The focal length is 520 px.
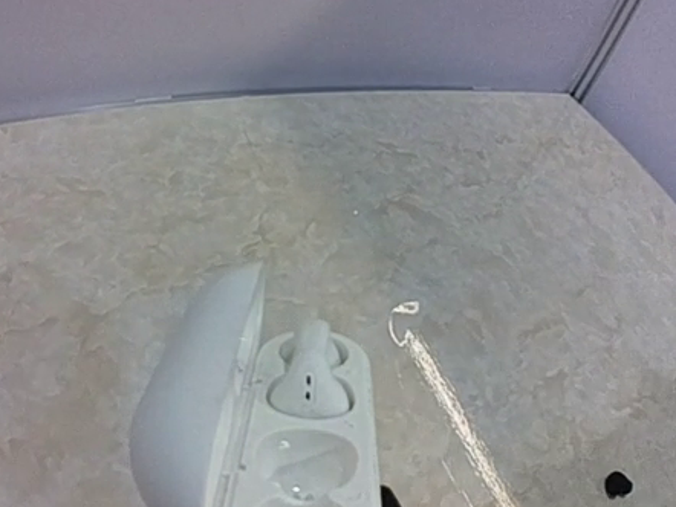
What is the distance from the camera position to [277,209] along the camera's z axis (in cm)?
47.2

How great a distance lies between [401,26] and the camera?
63.6 cm

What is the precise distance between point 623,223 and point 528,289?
263 millimetres

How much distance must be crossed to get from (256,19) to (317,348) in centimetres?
52.4

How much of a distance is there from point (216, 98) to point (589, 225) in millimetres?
488

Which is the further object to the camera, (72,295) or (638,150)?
(638,150)

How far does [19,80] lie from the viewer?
1.452ft

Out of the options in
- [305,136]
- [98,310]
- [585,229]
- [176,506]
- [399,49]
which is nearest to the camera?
[176,506]

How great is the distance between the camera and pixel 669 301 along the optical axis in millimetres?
573

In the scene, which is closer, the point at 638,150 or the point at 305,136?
the point at 305,136

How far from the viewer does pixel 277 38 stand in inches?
22.32

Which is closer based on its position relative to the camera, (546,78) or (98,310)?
(98,310)

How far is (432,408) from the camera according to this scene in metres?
0.384

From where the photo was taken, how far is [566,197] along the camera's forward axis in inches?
25.36

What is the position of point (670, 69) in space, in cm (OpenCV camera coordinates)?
(60.5, -32.3, 77.0)

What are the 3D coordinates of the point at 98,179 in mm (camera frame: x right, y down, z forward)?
(-216, -67, 433)

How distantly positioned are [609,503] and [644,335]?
22.3 centimetres

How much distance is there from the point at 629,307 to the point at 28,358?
1.947 feet

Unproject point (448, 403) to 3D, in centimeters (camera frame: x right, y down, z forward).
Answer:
(8.7, 11.7, 39.1)

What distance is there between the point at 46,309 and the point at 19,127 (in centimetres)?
22.6

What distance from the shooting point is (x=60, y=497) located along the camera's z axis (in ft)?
0.856

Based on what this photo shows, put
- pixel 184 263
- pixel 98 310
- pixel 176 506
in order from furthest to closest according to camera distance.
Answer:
pixel 184 263 > pixel 98 310 > pixel 176 506

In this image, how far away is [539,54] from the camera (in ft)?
2.651
